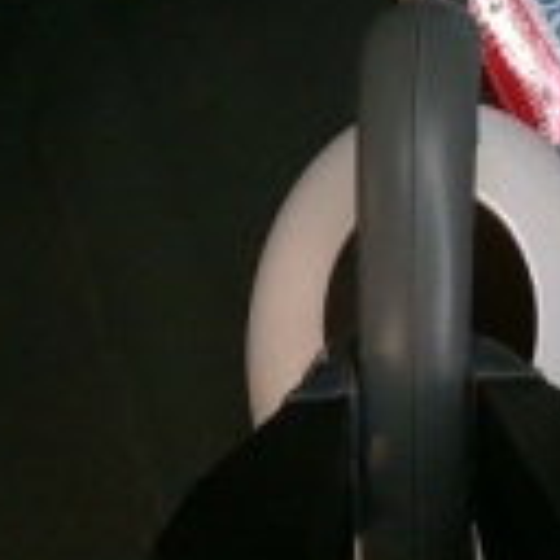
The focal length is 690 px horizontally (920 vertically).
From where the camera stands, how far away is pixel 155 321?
0.921 feet

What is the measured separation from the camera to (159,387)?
0.906ft

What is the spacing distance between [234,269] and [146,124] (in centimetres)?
6.1

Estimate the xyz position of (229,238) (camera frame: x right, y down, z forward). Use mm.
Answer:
(-19, -12, 280)

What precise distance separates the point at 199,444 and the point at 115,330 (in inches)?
1.92

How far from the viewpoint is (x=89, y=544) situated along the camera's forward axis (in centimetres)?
27.2

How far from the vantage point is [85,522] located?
274 millimetres

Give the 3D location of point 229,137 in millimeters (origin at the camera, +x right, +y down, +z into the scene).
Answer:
(-20, -44, 287)

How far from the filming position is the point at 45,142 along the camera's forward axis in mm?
305

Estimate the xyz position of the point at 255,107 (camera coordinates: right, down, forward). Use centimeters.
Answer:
(-0.9, -5.3, 28.7)

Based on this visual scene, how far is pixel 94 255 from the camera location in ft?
0.956

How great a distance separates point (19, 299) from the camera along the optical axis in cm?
29.5

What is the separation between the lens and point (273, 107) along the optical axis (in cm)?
28.5

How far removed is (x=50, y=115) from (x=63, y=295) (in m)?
0.060

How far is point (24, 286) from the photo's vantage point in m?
0.295
